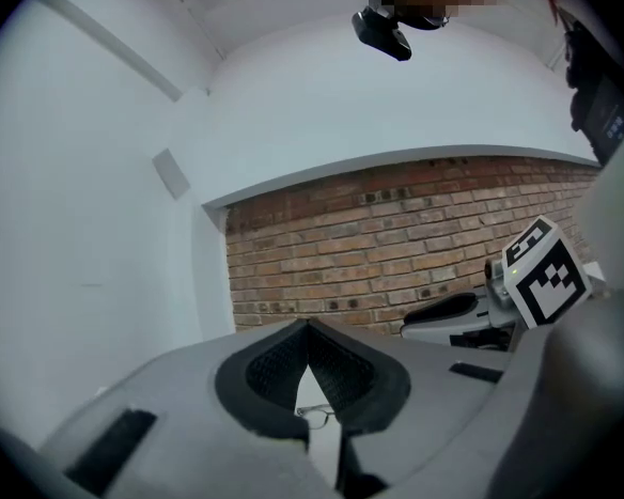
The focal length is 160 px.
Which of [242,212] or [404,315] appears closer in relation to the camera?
[404,315]

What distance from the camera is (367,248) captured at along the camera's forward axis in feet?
2.030

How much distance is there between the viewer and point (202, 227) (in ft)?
2.155

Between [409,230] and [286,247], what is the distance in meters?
0.514

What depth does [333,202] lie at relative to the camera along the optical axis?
66.2cm

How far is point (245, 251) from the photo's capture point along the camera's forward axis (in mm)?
747

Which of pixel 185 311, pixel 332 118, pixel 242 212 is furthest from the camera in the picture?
pixel 242 212

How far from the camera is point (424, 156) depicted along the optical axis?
503 mm

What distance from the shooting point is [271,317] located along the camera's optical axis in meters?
0.690

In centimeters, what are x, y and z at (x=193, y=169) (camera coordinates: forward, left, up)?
(61.6, 57.3, 38.5)

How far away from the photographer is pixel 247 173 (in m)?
0.597

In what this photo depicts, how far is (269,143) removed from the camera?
1.914 ft

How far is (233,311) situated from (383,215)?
2.718ft

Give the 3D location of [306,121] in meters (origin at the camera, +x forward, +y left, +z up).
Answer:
(0.554, 0.020, 0.532)

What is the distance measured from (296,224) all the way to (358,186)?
1.032 feet

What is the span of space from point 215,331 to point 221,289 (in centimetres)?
20.5

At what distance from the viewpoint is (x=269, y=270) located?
70.9 cm

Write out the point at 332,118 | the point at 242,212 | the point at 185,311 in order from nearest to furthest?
1. the point at 332,118
2. the point at 185,311
3. the point at 242,212

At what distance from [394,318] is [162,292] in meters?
0.970

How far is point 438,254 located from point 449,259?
51 millimetres

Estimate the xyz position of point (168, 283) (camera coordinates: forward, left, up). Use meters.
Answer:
(0.568, 0.640, -0.164)

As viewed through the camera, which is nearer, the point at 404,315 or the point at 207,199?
the point at 404,315

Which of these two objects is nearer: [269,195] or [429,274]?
[429,274]
